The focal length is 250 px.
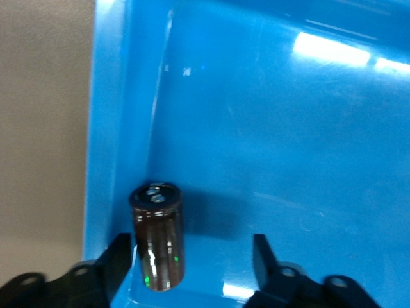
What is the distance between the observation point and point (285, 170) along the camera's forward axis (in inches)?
5.89

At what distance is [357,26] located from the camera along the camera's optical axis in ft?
0.380

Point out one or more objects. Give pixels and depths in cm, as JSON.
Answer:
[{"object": "tray floor", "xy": [288, 127], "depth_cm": 13.9}, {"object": "dark brown electrolytic capacitor", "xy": [158, 238], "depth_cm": 13.8}]

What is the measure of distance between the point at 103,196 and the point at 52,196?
0.177 ft

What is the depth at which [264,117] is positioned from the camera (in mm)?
137

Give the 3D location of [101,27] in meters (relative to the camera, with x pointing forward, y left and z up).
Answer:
(0.101, 0.043, 0.053)

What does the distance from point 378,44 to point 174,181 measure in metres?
0.131

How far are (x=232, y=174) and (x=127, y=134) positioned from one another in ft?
0.213

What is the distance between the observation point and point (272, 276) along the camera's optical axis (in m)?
0.107

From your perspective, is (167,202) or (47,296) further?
(167,202)

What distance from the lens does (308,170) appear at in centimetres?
14.9

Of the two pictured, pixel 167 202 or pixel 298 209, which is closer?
pixel 167 202

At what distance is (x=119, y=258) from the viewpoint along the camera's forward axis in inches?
5.25

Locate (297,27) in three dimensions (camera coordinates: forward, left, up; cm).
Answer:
(12.0, -4.4, 6.3)

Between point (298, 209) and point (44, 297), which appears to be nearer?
point (44, 297)

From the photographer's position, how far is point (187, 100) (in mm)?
133

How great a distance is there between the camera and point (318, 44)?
0.123 metres

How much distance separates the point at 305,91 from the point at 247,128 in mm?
36
